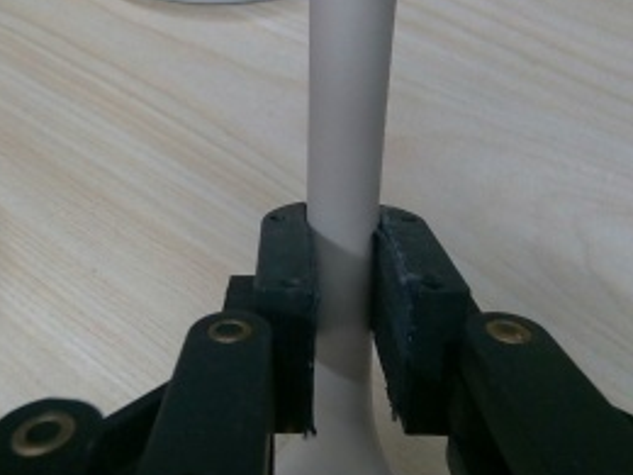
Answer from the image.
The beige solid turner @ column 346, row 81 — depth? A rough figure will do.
approx. 7 centimeters
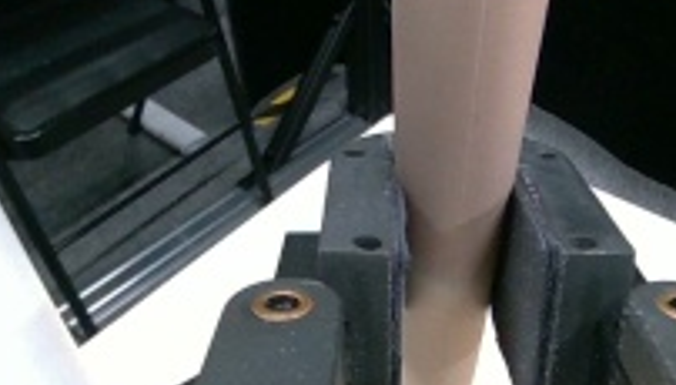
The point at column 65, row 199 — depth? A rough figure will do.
approx. 154 centimeters
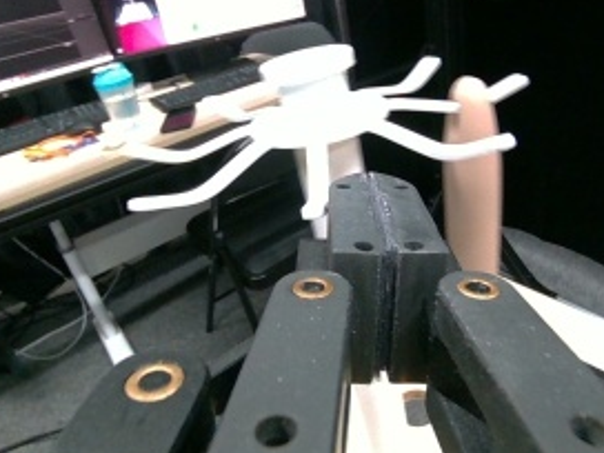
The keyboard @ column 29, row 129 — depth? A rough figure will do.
approx. 132 centimeters
